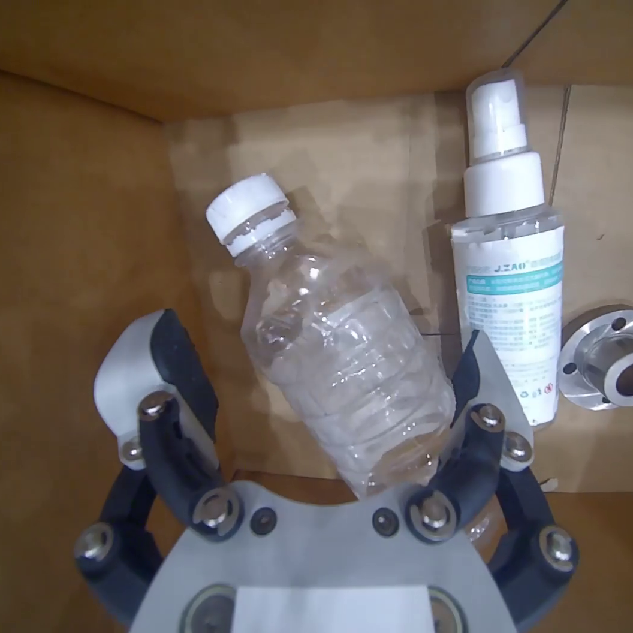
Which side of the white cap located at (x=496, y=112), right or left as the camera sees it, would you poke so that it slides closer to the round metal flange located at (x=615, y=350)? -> left
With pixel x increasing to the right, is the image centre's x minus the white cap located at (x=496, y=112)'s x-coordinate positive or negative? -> negative
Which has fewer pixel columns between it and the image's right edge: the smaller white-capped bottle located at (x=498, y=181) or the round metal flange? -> the round metal flange
